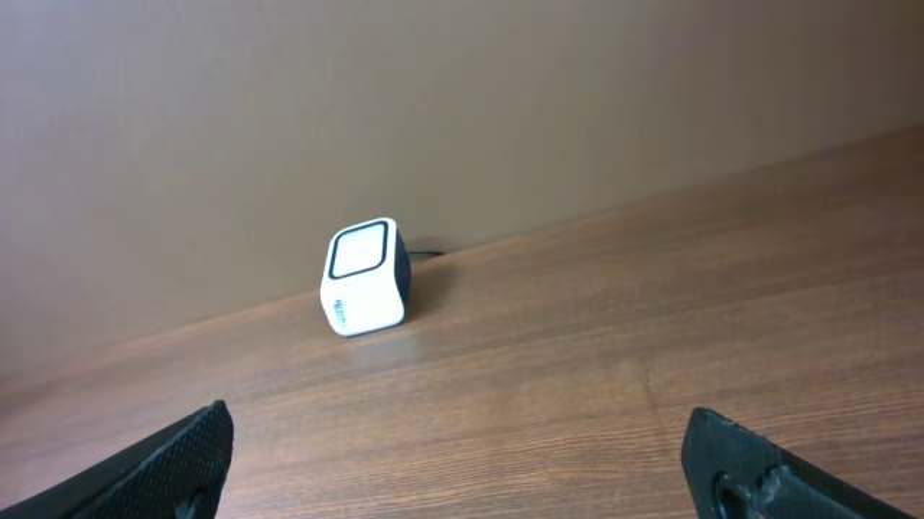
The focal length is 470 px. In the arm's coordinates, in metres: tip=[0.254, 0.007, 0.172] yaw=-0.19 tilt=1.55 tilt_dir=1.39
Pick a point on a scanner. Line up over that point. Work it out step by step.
Scanner: pixel (363, 277)
Where the gripper would land: below the image
Error right in the image ≈ -0.152 m
Error up in the image ≈ 0.375 m
Image right, in the arm's axes = (cos(yaw), sin(yaw)) = (cos(-0.19), sin(-0.19)) = (0.982, -0.189)
Image up, in the arm's axes = (-sin(yaw), cos(yaw)) = (0.189, 0.982)
Move = error right · image right + error up · image up = -0.152 · (0.982, -0.189) + 0.375 · (0.189, 0.982) = (-0.078, 0.397) m
Goal = tip + move = (0.254, 0.007) + (-0.078, 0.397) = (0.176, 0.404) m
Length of the move = √((-0.078)² + 0.397²) = 0.405 m
Lined up before the move (within 0.02 m)? 0.405 ≥ 0.02, so no
